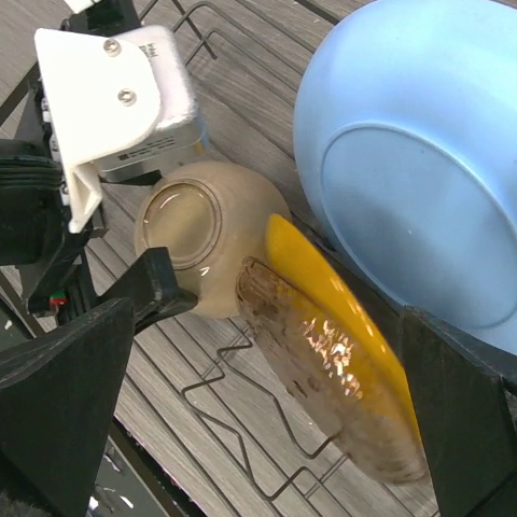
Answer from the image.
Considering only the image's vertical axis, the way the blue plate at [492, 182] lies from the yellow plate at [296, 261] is up.
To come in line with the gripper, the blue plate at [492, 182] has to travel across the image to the left.
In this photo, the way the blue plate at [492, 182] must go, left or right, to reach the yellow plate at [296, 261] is left.
